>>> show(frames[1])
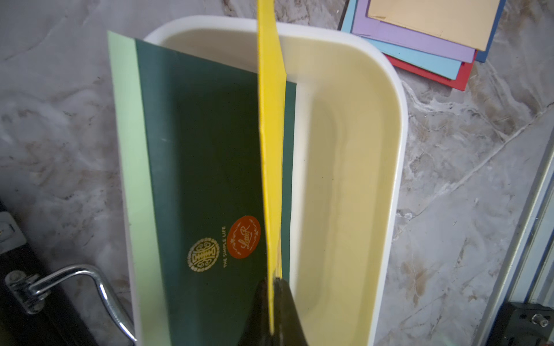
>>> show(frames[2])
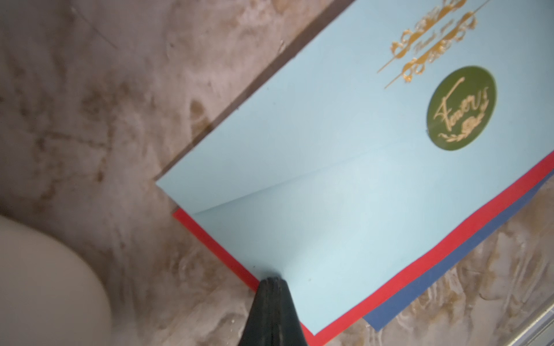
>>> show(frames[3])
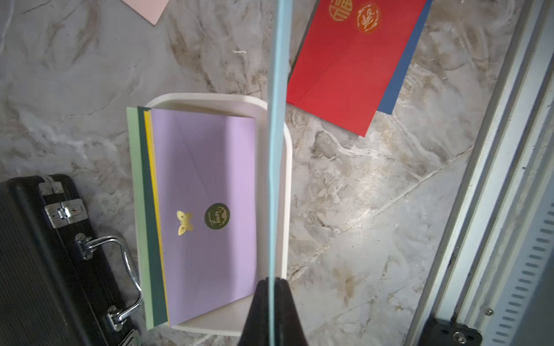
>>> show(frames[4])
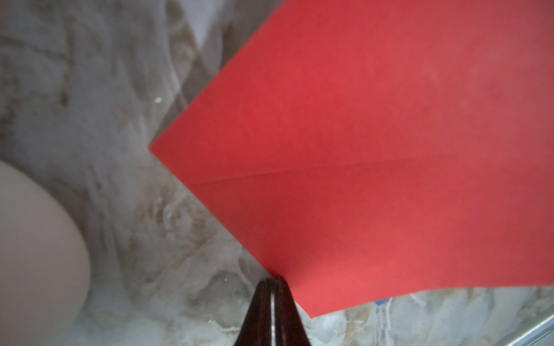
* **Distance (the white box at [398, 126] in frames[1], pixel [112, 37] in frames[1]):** 15.1 centimeters
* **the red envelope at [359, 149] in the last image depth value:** 7.0 centimeters
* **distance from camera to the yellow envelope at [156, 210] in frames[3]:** 19.8 centimeters
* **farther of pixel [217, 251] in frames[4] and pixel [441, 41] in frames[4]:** pixel [217, 251] in frames[4]
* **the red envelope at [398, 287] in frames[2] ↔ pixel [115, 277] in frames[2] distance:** 14.1 centimeters
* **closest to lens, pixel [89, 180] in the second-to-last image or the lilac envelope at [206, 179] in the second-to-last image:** the lilac envelope at [206, 179] in the second-to-last image
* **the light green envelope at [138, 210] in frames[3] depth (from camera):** 19.9 centimeters
